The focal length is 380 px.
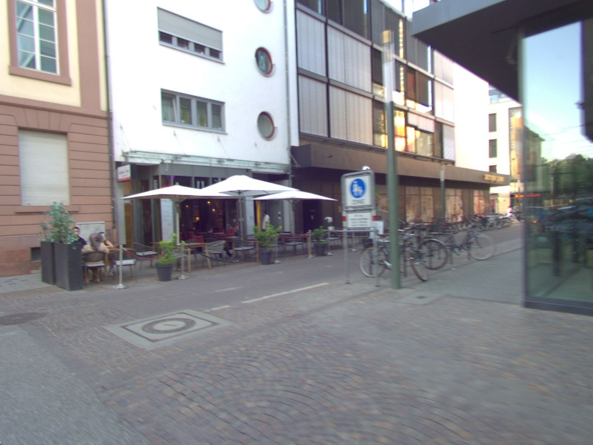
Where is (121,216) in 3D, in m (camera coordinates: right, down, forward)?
(-5.83, -0.18, 12.21)

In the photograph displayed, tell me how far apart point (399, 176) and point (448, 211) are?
2780 cm

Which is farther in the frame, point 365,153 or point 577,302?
point 365,153

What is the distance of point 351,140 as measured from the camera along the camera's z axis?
71.7 ft

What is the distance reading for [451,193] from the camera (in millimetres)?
33056

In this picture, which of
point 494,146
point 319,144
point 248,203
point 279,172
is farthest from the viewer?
point 494,146

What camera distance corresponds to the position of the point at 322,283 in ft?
27.5

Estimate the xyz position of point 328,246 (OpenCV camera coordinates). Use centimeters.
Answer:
(114, 84, 1398)

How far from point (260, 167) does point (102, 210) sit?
286 inches

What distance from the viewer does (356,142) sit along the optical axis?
22.5 metres

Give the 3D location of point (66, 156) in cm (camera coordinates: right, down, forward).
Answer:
(-697, -196, 1100)

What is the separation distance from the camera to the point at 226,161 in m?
15.5

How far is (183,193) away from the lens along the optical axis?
10.5 metres

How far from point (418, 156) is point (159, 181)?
66.0ft

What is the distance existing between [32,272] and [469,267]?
11.7 metres

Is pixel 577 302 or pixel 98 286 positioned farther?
pixel 98 286

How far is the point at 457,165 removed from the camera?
33.8m

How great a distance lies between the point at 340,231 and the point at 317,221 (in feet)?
8.96

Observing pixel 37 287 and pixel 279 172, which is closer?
pixel 37 287

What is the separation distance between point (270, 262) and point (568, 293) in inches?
306

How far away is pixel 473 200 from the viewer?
37113 mm

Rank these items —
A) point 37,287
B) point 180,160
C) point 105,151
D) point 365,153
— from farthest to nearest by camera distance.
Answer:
1. point 365,153
2. point 180,160
3. point 105,151
4. point 37,287

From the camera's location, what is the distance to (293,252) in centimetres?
1576
